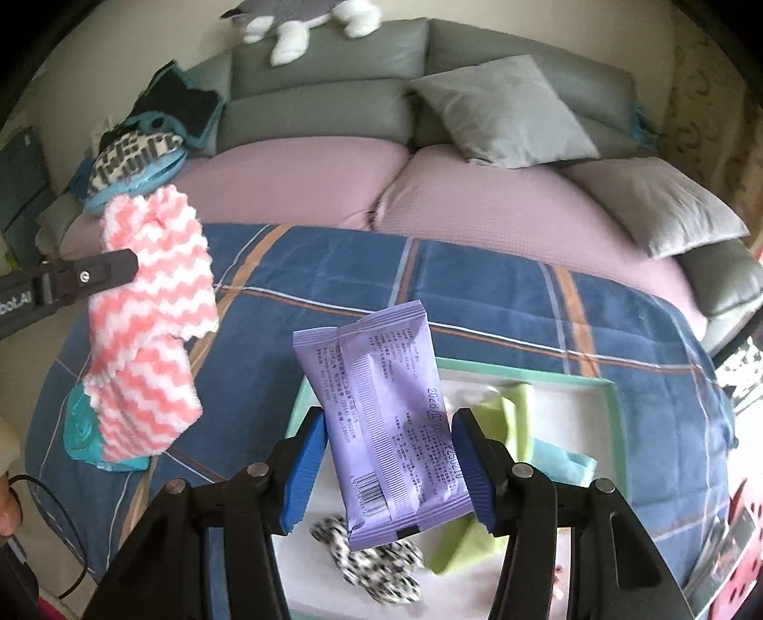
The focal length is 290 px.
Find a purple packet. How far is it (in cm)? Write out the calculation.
Position in the image: (372, 371)
Edges: (329, 441), (444, 410)
Span in pixels = sqrt((444 - 329)^2 + (441 - 410)^2) = 119 px
Actual span ≈ 5.0 cm
Depth = focal length * actual span / span in pixels = 290 * 5.0 / 119 = 12.2 cm
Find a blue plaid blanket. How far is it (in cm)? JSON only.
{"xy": [494, 308], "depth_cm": 31.6}
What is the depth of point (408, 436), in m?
0.117
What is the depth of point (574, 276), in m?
0.361
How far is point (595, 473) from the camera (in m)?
0.197
